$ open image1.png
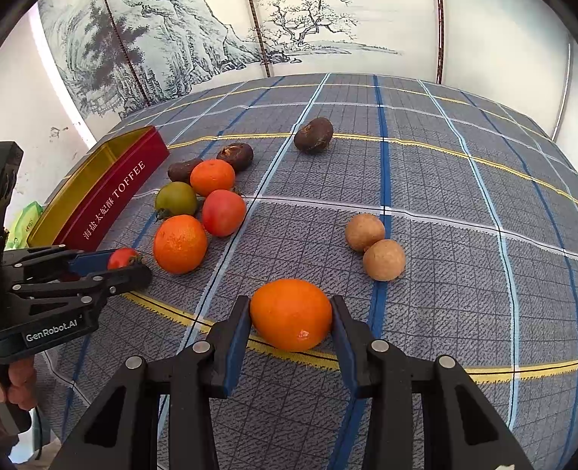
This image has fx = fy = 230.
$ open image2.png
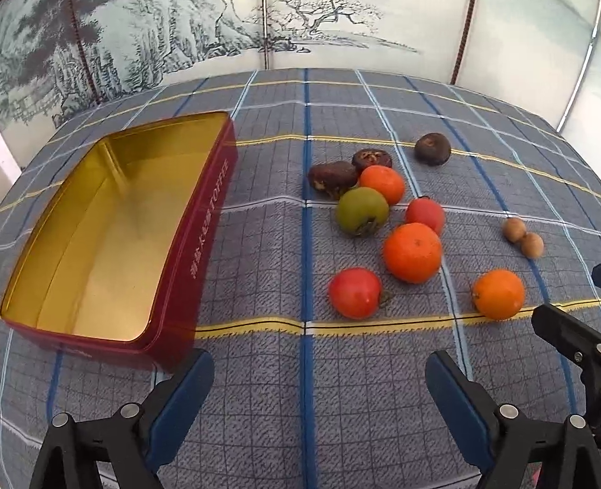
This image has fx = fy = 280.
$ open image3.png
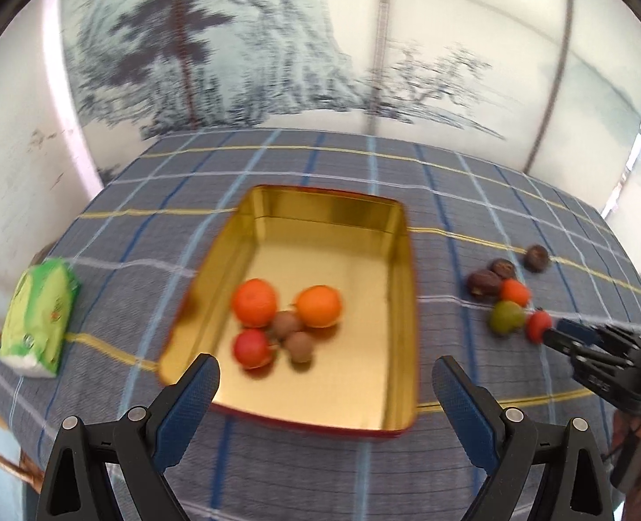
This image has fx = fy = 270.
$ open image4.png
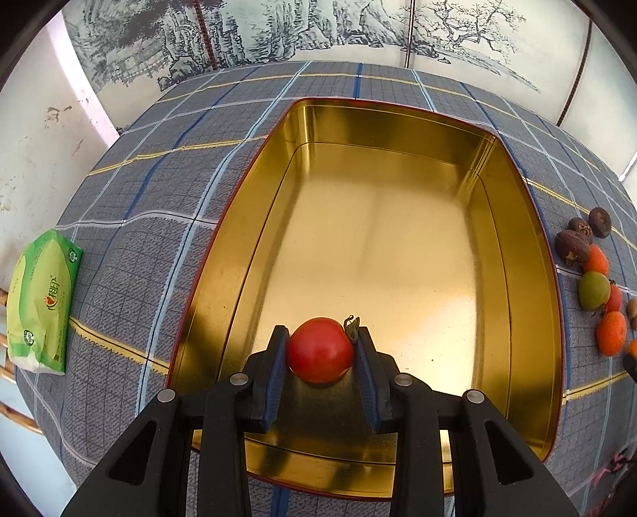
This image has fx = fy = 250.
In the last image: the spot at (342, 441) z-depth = 10.3 cm.
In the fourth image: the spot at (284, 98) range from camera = 26.5 cm.
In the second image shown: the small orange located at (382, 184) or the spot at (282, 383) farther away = The small orange located at (382, 184).
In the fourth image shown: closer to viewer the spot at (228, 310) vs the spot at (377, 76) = The spot at (228, 310).
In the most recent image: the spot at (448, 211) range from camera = 16.6 cm.
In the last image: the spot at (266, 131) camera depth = 22.3 cm.
